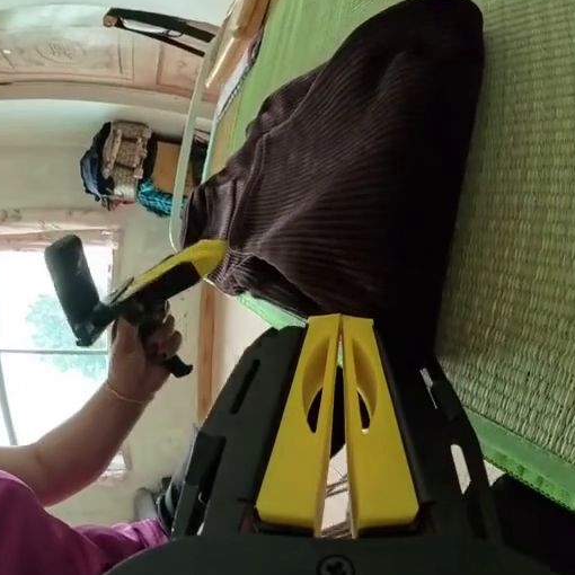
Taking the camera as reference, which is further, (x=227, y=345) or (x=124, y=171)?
(x=227, y=345)

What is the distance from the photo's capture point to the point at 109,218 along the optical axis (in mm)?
3669

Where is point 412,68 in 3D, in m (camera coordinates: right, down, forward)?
(0.093, -0.184, 0.216)

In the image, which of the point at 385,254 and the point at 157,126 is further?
the point at 157,126

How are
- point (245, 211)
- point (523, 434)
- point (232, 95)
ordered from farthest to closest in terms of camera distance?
1. point (232, 95)
2. point (245, 211)
3. point (523, 434)

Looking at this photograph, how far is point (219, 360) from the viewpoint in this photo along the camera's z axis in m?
4.163

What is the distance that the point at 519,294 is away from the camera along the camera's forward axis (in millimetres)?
180

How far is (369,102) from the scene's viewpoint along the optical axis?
0.270 m

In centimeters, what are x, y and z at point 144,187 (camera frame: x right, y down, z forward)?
(-145.3, -101.8, 304.2)

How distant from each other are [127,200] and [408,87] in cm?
378.6

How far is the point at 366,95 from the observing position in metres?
0.272

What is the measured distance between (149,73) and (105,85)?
50.9 cm

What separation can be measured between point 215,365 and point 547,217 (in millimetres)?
4475

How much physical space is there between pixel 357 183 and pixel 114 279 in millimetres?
4188

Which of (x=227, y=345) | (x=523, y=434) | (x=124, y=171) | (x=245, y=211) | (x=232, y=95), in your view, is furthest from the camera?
(x=227, y=345)

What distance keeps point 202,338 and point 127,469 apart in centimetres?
238.8

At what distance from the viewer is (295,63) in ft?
2.023

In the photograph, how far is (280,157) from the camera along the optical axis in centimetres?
47.4

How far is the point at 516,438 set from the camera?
0.529 feet

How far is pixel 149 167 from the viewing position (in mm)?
2994

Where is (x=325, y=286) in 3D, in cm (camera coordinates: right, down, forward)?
(3.5, -0.1, 30.0)

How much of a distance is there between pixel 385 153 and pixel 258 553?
25.9 cm
